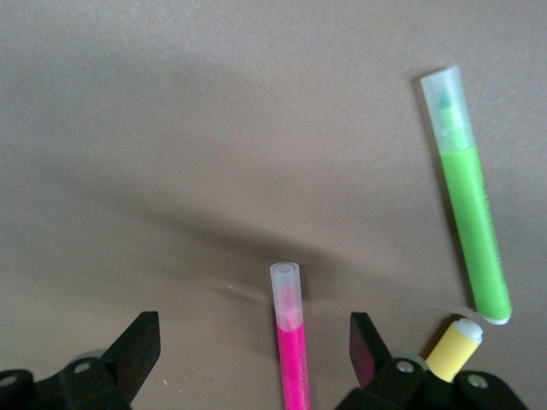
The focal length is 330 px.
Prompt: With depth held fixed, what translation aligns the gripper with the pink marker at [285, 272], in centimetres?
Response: right by 1.6; up by 2.7

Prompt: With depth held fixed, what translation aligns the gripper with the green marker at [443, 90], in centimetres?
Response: right by 8.2; up by 11.5

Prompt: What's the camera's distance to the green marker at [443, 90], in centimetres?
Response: 14.1

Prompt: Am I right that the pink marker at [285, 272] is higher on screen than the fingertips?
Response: yes

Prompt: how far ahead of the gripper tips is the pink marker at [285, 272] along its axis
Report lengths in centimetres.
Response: 1.3

